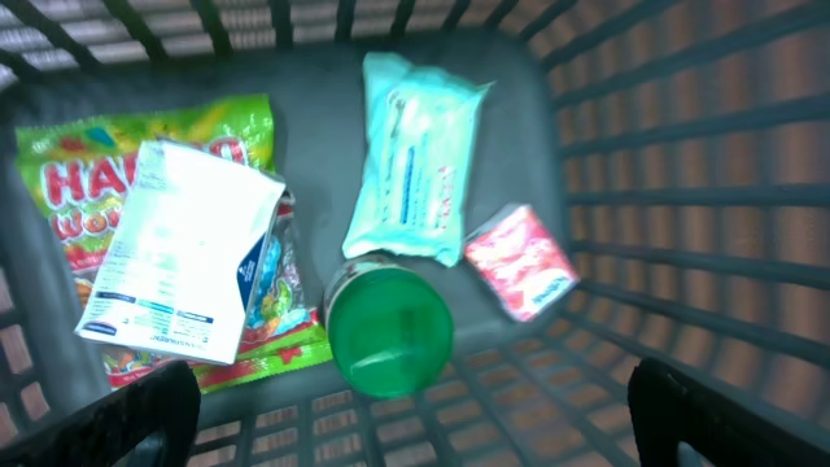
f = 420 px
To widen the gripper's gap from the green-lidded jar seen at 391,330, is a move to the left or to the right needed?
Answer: right
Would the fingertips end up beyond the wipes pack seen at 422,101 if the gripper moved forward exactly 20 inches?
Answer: yes
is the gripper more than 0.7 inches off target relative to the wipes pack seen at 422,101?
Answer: yes
